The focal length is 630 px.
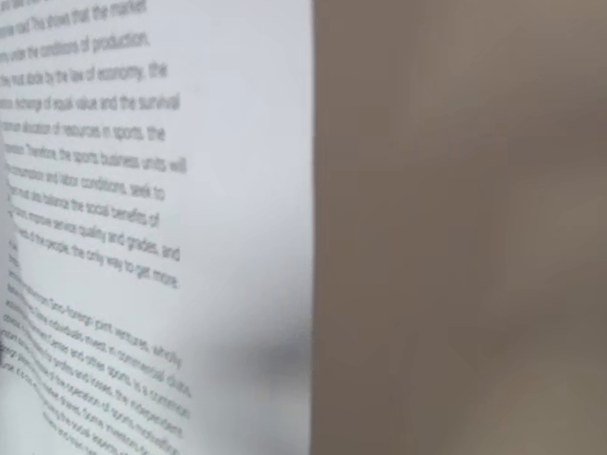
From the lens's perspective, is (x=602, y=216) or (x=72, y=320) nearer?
(x=602, y=216)

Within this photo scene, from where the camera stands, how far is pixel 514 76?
5.66 inches

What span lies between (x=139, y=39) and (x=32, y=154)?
2.60 inches

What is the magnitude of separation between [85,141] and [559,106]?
10.3 centimetres

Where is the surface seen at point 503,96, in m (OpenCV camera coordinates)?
(0.044, -0.027, 0.144)

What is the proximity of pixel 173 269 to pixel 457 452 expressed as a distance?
0.073 meters

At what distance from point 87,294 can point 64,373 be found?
0.121 ft

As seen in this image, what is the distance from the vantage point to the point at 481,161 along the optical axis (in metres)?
0.145

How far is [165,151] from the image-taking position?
117 millimetres

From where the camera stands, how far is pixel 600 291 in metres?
0.126

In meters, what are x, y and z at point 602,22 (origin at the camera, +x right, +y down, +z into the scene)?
(0.061, -0.039, 0.135)

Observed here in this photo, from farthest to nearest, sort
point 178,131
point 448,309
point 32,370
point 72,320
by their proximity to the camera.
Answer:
point 32,370 → point 72,320 → point 448,309 → point 178,131

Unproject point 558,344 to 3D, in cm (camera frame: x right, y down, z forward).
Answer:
(5.1, 2.3, 12.9)

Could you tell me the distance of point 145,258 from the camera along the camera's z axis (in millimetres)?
131

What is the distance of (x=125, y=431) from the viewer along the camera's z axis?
15.2 cm

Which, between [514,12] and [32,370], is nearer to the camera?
[514,12]

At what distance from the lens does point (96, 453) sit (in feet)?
0.548

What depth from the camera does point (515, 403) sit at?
5.20 inches

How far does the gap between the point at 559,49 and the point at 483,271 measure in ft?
0.154

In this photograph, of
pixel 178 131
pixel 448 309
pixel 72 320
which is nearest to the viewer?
pixel 178 131

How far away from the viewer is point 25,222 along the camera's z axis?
0.591 feet

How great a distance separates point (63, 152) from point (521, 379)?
11.4 centimetres

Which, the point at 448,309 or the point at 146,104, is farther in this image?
the point at 448,309
